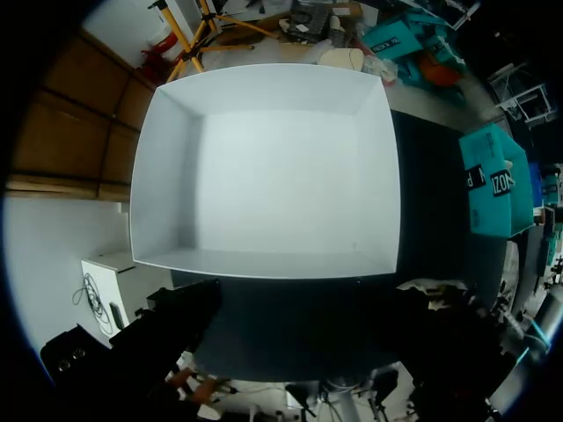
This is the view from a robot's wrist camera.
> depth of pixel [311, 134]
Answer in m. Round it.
0.34 m
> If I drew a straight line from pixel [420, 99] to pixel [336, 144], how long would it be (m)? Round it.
1.58 m
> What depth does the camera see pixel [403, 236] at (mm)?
344 mm
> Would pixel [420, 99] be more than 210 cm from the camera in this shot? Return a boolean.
False
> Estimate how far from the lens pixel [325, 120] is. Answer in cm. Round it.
34 cm
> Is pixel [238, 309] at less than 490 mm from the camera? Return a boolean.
True
